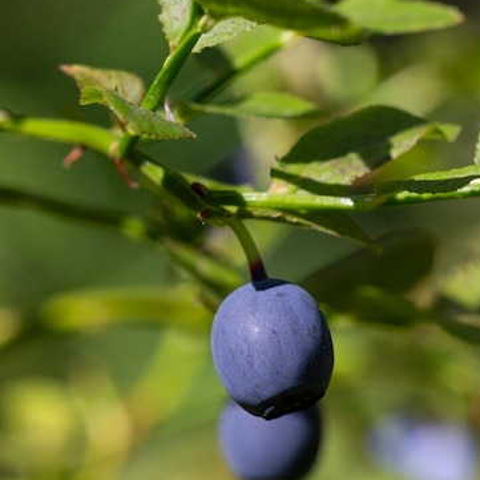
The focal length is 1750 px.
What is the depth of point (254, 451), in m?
0.14
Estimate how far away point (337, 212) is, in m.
0.10
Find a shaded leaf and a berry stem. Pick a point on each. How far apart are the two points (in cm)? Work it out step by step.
Shaded leaf: pixel (354, 148), depth ≈ 11.1 cm
Berry stem: pixel (247, 247), depth ≈ 11.0 cm
Difference in the image plane ≈ 0.9 cm
Depth difference = 11.1 - 11.0 = 0.1 cm
Distance = √(difference in the image plane² + depth difference²) = √(0.9² + 0.1²) = 0.9 cm
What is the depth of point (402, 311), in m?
0.12
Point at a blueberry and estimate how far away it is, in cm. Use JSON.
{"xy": [271, 347], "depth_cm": 10.6}
